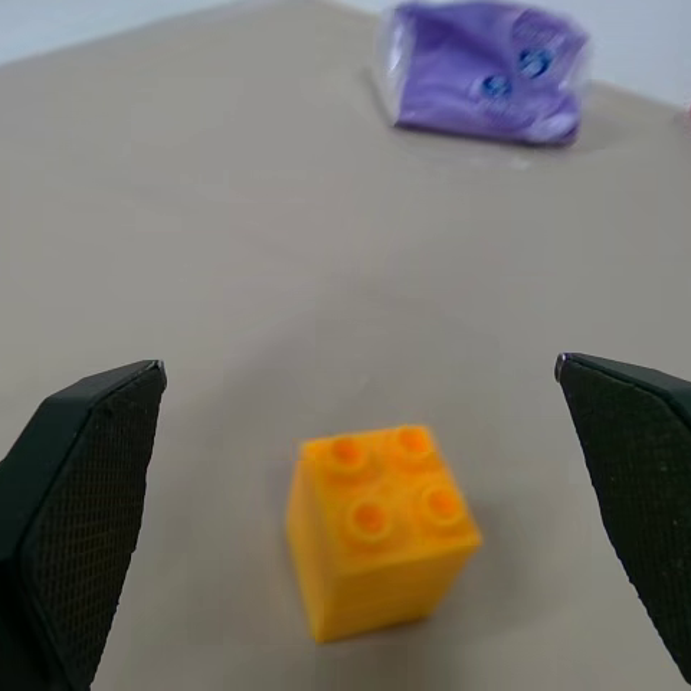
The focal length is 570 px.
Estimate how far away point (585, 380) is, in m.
0.093
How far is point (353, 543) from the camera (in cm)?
11.6
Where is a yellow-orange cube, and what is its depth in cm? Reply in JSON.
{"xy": [383, 533], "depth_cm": 11.9}
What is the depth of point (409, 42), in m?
0.354
